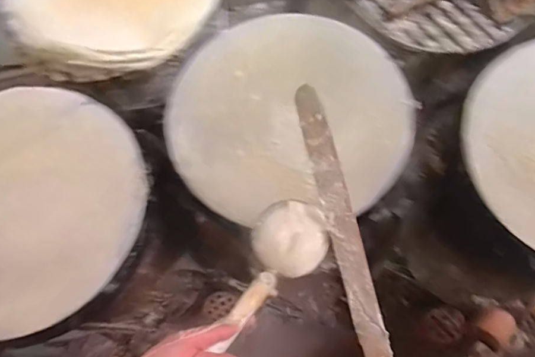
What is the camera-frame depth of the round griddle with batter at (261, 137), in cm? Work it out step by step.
Opposite edges: (163, 119), (415, 119)
True size across the view ≈ 38.3 cm
Apparent size = 415 - 163 = 252 px
Focal length ≈ 420 px
Depth = focal length × true size / apparent size = 420 × 38.3 / 252 = 63.8 cm
